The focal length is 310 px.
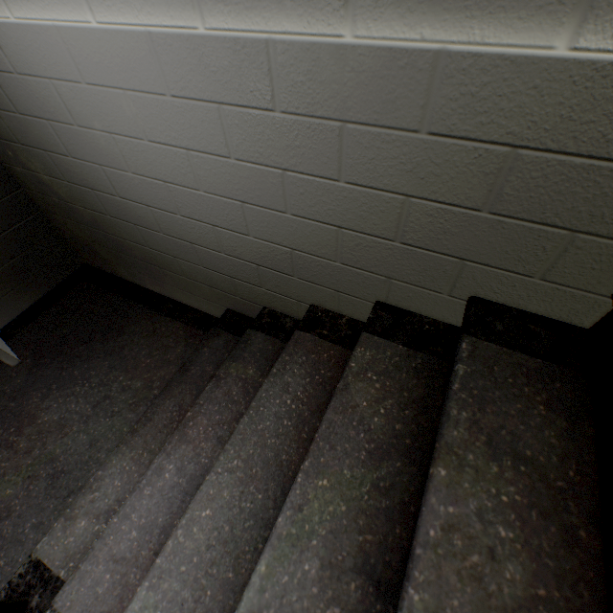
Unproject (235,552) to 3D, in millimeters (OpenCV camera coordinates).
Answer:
(-211, 725, 905)

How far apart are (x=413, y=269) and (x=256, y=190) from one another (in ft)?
2.04

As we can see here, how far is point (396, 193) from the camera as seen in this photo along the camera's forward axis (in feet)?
2.87

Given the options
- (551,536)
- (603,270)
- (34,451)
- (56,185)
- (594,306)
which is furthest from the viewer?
(56,185)

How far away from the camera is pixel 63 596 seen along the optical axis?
99cm

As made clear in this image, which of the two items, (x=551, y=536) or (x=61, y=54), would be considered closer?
(x=551, y=536)

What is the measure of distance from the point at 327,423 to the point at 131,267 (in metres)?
1.88

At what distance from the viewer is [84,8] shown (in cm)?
89

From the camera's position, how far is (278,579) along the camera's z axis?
28.8 inches

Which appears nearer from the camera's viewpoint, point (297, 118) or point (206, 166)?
point (297, 118)

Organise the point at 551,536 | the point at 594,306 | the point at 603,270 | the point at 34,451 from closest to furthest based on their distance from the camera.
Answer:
the point at 551,536
the point at 603,270
the point at 594,306
the point at 34,451

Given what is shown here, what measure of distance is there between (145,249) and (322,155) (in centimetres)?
141

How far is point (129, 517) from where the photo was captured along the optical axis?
112 cm

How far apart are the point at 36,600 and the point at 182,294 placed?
4.99 feet

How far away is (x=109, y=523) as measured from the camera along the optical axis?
3.64 feet

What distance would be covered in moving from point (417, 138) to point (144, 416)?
5.37 ft

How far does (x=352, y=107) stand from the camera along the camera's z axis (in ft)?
2.49

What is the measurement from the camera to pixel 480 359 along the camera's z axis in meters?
0.87

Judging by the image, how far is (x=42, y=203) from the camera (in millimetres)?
2035

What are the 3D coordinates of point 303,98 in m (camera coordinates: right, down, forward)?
(-0.01, -0.54, 0.80)

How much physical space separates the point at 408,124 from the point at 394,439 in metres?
0.85

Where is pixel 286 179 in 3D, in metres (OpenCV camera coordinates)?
(-0.06, -0.42, 1.01)
